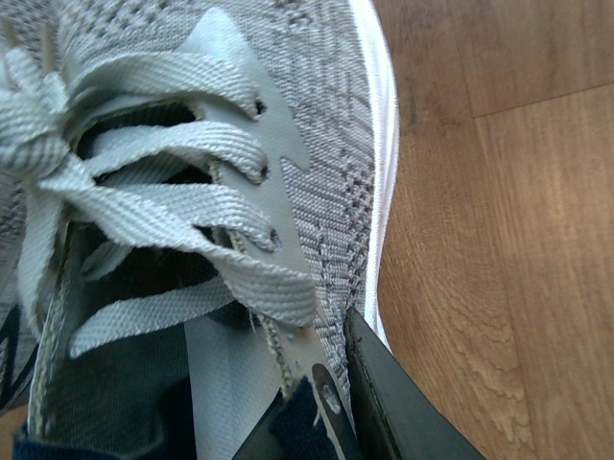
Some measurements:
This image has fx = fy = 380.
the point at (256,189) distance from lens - 7cm
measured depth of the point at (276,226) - 7cm
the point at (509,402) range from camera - 22cm
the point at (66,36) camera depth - 7cm
